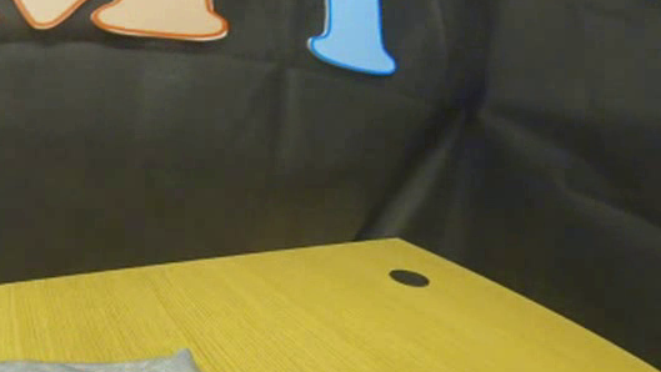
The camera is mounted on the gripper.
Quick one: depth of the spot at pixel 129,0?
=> approx. 37.4 centimetres
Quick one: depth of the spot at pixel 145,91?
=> approx. 40.9 centimetres
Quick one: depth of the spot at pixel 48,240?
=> approx. 38.7 centimetres
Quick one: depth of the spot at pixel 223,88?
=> approx. 45.2 centimetres
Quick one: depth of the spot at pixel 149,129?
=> approx. 42.0 centimetres
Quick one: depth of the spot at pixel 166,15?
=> approx. 39.9 centimetres
